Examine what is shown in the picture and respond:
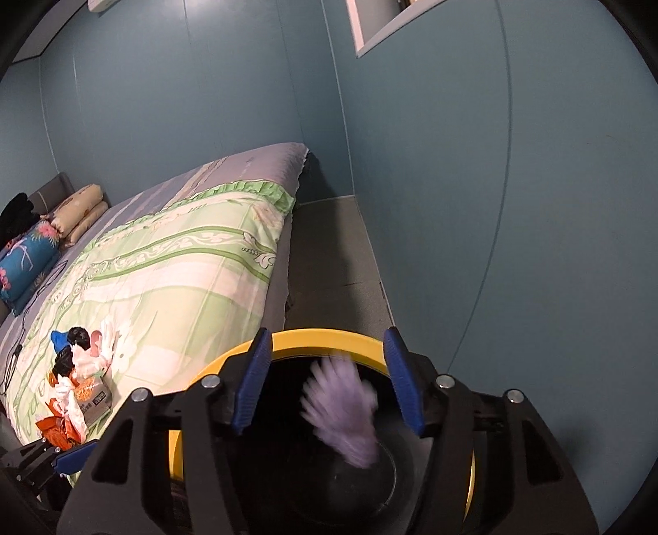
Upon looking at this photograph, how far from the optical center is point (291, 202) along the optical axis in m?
0.84

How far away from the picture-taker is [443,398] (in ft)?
0.22

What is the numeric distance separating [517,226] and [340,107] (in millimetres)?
1509

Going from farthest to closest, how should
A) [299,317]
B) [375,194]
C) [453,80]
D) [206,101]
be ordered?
[206,101]
[299,317]
[375,194]
[453,80]

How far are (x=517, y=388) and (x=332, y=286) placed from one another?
925 millimetres

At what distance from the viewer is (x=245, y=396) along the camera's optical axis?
7.2cm

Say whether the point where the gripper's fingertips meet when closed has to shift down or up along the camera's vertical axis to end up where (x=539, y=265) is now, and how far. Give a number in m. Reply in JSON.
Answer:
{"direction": "up", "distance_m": 0.038}

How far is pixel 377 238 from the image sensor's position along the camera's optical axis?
1032 millimetres

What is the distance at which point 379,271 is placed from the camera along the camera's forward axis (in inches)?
42.90

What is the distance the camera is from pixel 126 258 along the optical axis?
21.51 inches

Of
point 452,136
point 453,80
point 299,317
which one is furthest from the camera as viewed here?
point 299,317

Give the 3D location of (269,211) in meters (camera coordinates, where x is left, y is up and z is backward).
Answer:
(0.160, 0.152, -0.661)

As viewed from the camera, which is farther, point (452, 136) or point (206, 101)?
point (206, 101)

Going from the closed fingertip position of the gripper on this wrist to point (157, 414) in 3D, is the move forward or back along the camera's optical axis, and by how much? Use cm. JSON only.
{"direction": "back", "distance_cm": 7.2}

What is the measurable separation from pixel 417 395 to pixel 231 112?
1.74 metres

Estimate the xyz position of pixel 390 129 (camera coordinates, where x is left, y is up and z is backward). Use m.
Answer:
(-0.139, 0.309, -0.496)

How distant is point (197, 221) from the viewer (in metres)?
0.56

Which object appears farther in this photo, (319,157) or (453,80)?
(319,157)

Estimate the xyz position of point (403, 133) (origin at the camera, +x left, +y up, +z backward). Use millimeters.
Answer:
(-141, 253, -418)

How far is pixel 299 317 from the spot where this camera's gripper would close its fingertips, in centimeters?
87.7

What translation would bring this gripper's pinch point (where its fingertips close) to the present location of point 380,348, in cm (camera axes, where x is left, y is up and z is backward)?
(-4.5, -3.6, -8.8)

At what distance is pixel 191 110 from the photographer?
1253 millimetres

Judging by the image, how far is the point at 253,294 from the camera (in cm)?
43.5

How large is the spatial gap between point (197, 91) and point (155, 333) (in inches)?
64.11

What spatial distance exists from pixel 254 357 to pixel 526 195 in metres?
0.21

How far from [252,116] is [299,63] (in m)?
0.45

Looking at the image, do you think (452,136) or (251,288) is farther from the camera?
(251,288)
